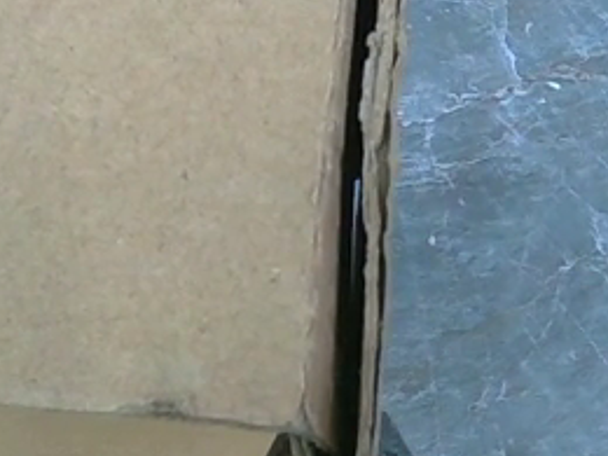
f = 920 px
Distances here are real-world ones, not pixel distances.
Please estimate how far the point at (169, 12) lies from the point at (541, 47). Answer: 22cm
Please estimate how far the point at (209, 382) lies from the point at (527, 358). Answer: 20cm
Please estimate how far the point at (438, 284) lies from the point at (246, 52). Answer: 18cm
Which is closer to where the photo was taken from, the point at (527, 358) or the point at (209, 382)? Answer: the point at (209, 382)
